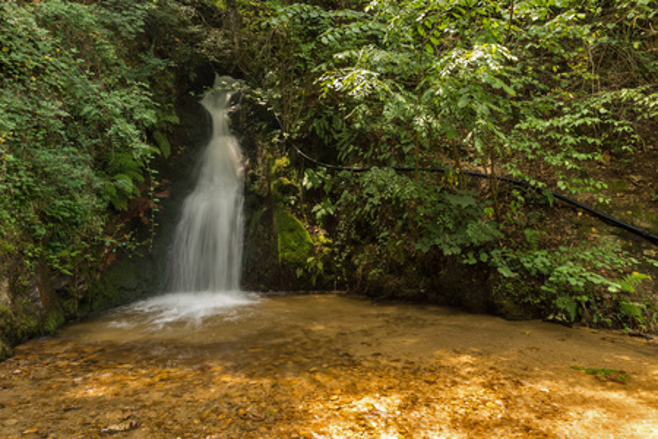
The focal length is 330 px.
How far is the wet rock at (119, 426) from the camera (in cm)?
220.1
